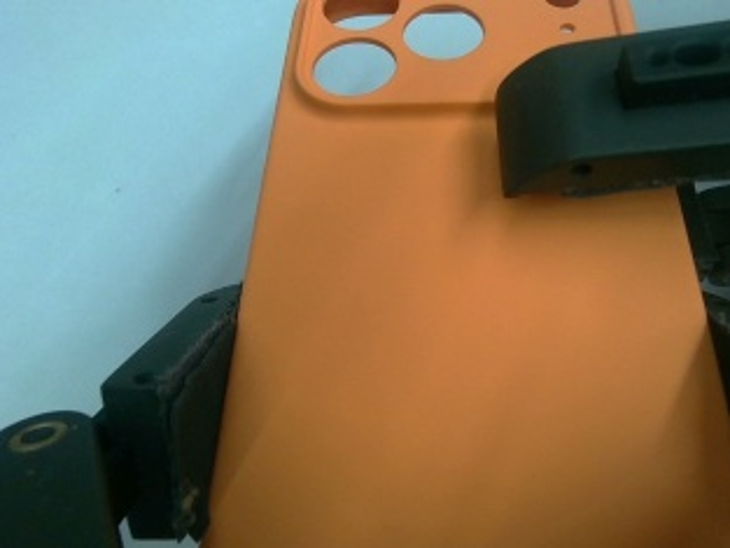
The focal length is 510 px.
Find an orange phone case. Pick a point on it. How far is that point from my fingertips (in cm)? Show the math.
Where the fingertips would meet: pixel (453, 313), depth: about 11.4 cm
Orange phone case: pixel (476, 406), depth: about 7.7 cm
Ahead = object depth - fingertip depth = 7.7 - 11.4 = -3.7 cm
Right of the fingertips: about 0.0 cm
Down from the fingertips: about 1.2 cm
Total distance = sqrt(ahead^2 + right^2 + down^2) = sqrt((-3.7)^2 + 0.0^2 + 1.2^2) = 3.9 cm
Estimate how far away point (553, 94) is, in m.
0.068
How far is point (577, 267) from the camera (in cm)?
8.3
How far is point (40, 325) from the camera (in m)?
0.145
